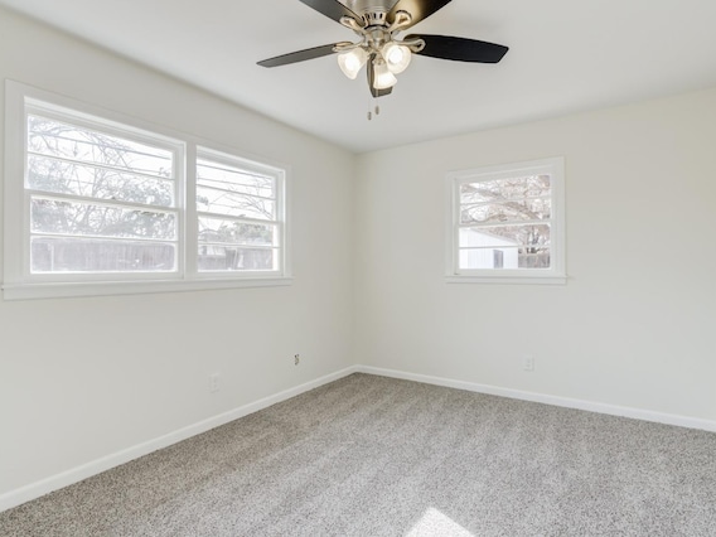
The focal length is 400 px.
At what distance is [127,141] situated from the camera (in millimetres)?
2622

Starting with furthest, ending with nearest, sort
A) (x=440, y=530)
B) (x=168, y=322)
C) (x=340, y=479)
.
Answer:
(x=168, y=322) → (x=340, y=479) → (x=440, y=530)

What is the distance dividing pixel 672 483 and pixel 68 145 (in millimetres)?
3958

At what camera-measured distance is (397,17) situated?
1.75 metres

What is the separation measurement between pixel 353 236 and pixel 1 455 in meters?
3.44

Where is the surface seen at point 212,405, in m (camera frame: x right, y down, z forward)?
(-1.12, 1.05, 3.08)

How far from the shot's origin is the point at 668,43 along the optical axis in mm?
2340

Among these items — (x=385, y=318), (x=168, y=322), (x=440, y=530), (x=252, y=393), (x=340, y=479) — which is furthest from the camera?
(x=385, y=318)

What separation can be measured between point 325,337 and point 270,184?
5.52 feet

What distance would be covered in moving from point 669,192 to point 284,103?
10.1 ft

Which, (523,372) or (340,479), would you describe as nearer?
(340,479)

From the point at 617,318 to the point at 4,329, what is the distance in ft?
13.5

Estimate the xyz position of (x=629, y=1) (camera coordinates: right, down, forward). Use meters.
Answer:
(1.34, -1.31, 1.98)

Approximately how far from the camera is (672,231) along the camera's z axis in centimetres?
308

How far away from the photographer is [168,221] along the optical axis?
2834 millimetres

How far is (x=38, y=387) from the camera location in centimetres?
216

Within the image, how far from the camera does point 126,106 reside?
2.55 metres

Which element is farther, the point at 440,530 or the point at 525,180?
the point at 525,180

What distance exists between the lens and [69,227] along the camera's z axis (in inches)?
91.7

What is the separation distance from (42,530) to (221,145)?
256cm

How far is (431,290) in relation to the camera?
417 cm

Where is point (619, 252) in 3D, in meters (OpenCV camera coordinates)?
(2.13, -0.13, 3.27)

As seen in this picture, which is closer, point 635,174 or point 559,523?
point 559,523
